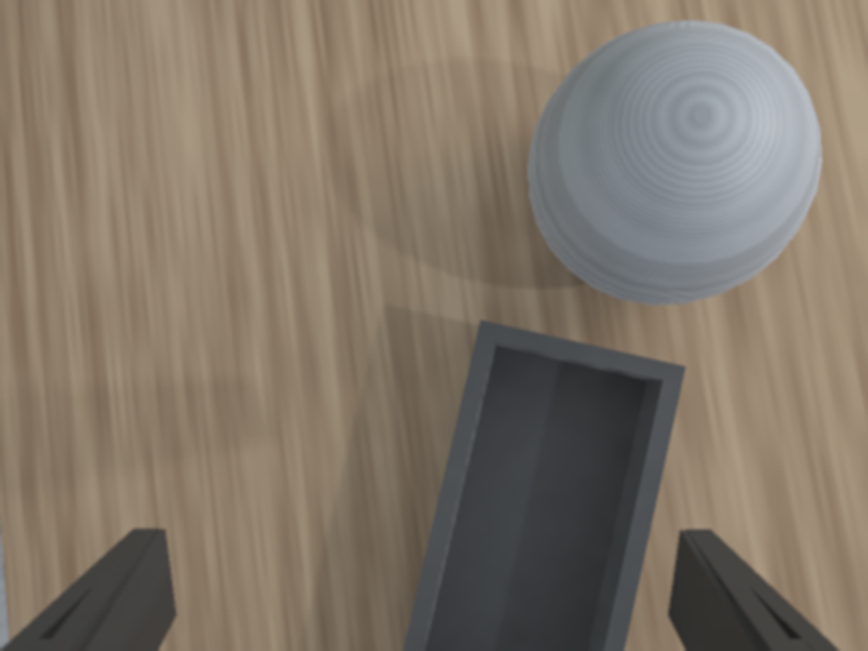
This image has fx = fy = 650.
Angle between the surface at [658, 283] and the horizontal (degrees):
68
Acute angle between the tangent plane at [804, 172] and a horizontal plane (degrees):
49
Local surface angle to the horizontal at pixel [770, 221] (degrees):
49
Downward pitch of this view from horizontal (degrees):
82
